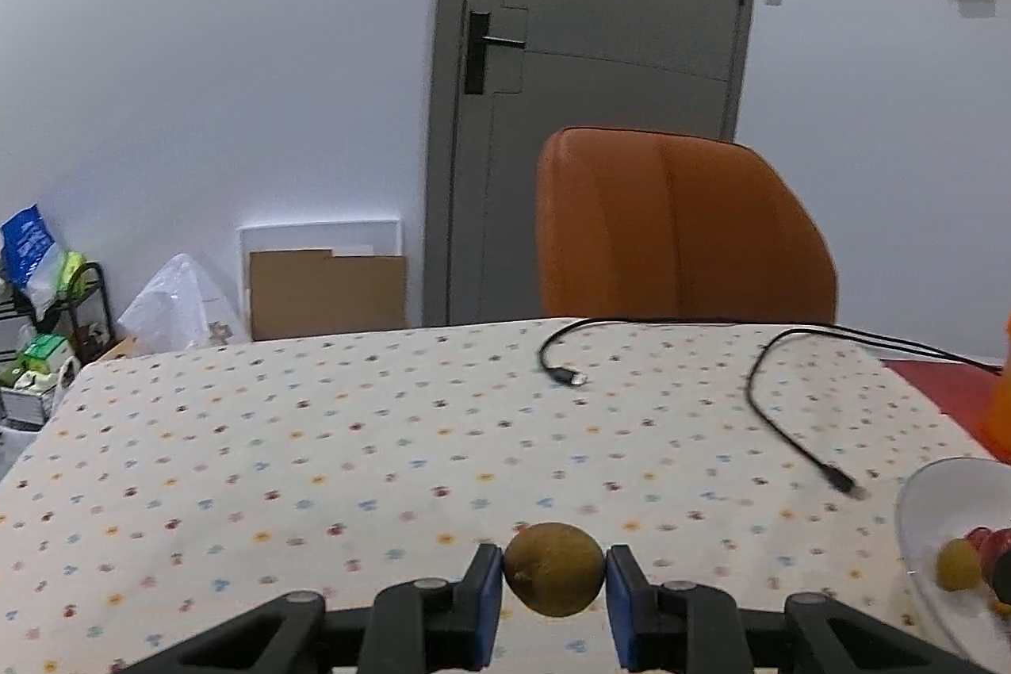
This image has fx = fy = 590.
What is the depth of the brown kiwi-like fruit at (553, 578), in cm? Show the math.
Actual size ≈ 2.4 cm
Edges: (553, 522), (553, 617)
Size in the image = 617 - 522 = 95 px
Depth = focal length * actual size / size in the image = 590 * 2.4 / 95 = 14.9 cm
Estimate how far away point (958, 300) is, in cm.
89.6
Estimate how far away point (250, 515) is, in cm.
26.1
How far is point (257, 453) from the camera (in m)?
0.302
